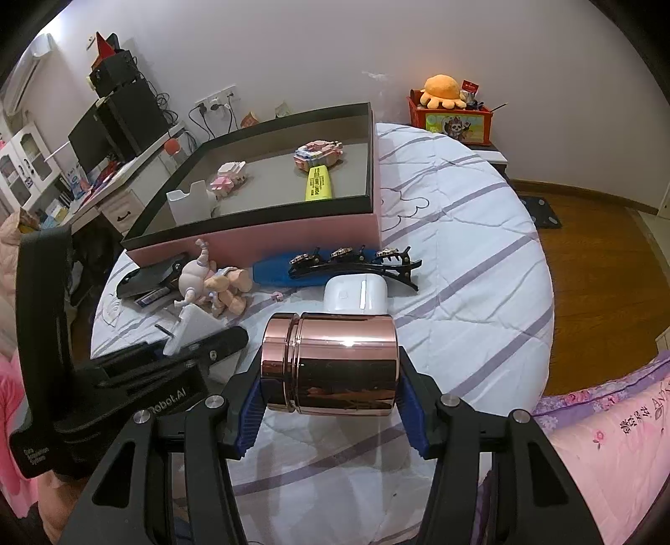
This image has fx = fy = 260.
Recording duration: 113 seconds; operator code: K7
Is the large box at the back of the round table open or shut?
The box is open.

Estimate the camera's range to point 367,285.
About 16.6 cm

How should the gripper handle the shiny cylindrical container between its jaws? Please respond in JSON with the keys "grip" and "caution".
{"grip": "Hold it by opposite sides with steady, moderate pressure.", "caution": "The smooth surface may slip or scratch, so avoid sudden movements."}

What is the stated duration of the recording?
113 seconds

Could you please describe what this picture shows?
A black gripper holds a shiny copper-coloured container above a round table with a white quilted cover, on which there are an open box, small figurines and hair clips, in a furnished room.

